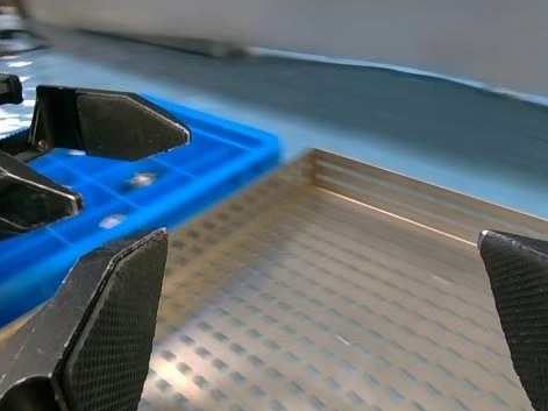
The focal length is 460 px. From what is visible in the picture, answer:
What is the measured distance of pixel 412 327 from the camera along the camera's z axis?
27.8 centimetres

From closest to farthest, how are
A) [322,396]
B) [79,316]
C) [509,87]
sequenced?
[79,316] < [322,396] < [509,87]

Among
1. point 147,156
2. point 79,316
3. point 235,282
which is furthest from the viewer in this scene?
point 235,282

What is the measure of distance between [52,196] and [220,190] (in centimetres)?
22.9

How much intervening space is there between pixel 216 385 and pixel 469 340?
0.147 m

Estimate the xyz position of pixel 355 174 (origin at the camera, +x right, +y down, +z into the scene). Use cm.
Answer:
(7.1, -2.7, 39.8)

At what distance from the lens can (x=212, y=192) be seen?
34.7cm

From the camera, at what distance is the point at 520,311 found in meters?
0.087

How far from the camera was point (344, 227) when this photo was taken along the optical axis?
1.213 ft

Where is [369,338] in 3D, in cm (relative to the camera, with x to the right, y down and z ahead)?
(5.7, 7.9, 27.4)

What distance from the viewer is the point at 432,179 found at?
416 millimetres

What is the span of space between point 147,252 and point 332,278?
0.245 meters

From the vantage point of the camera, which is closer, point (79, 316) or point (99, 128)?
point (79, 316)

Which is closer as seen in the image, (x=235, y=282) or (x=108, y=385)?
(x=108, y=385)

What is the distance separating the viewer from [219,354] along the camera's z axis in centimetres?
27.2

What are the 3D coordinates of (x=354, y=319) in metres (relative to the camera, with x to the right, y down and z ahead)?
(0.051, 0.072, 0.287)

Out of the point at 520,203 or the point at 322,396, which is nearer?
the point at 322,396

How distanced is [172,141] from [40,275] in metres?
0.133

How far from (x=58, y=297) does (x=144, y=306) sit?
0.062 ft

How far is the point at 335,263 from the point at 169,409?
0.494 feet

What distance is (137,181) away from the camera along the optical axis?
15.82 inches

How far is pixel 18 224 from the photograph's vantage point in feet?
0.441

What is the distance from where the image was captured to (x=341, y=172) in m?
0.408
